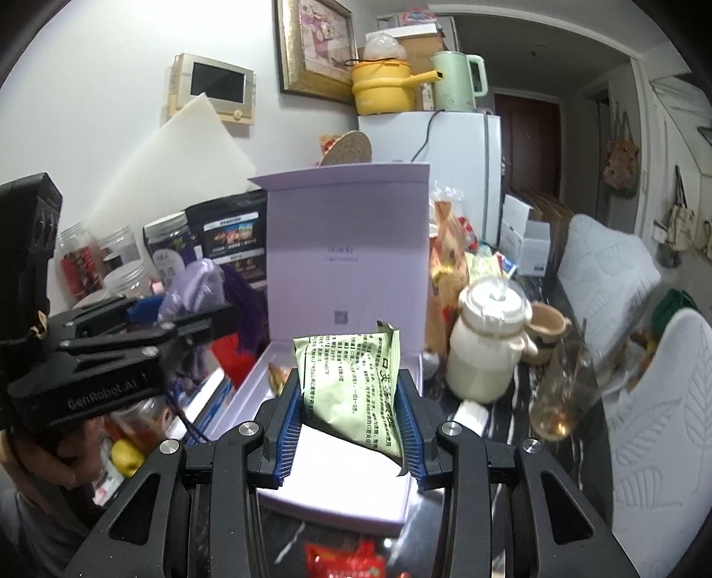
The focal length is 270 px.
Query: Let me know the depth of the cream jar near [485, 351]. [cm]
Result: ~28.0 centimetres
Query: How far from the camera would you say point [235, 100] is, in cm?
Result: ~44.8 centimetres
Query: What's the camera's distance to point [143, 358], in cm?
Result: ~8.3 centimetres
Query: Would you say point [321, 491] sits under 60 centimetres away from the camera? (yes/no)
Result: yes
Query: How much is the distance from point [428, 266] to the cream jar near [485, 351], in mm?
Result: ~125 millimetres
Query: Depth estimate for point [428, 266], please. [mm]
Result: ~328 millimetres
